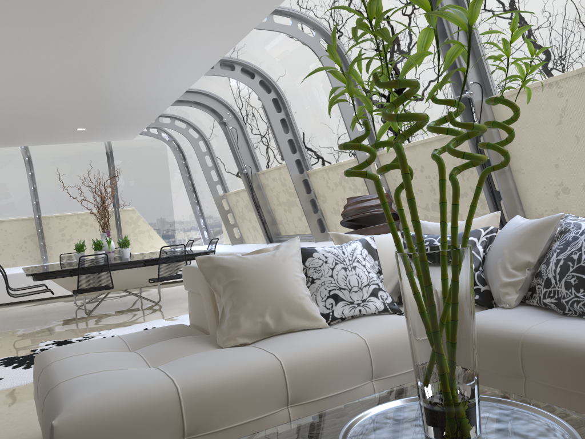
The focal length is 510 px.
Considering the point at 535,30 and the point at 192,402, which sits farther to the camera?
the point at 535,30

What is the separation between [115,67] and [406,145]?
126 inches

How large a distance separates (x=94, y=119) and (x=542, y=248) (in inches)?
268

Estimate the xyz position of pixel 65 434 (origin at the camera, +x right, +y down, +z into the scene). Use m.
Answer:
(-0.79, 0.74, 1.75)

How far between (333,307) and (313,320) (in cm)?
17

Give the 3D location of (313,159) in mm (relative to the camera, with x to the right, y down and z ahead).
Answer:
(293, -824, 6929)

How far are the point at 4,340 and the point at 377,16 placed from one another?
6367 millimetres

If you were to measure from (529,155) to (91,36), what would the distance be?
12.9 feet

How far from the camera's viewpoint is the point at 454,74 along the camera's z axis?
427cm

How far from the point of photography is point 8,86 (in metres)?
5.69

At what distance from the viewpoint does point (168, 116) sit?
9.31m

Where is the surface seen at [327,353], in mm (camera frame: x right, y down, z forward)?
(160, 609, 2304)

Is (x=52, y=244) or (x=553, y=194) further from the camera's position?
(x=52, y=244)

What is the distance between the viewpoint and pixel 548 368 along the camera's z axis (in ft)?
6.91

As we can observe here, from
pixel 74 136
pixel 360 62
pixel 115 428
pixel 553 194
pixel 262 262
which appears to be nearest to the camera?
pixel 360 62

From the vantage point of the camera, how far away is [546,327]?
2209 millimetres

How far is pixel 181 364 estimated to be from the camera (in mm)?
2212

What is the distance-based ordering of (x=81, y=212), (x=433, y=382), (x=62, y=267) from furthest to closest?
(x=81, y=212), (x=62, y=267), (x=433, y=382)

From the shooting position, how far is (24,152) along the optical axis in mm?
10032

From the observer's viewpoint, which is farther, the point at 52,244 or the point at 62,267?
the point at 52,244

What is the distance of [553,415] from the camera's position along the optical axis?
4.65ft

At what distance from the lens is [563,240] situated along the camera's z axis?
8.17ft

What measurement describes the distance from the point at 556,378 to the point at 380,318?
886 mm
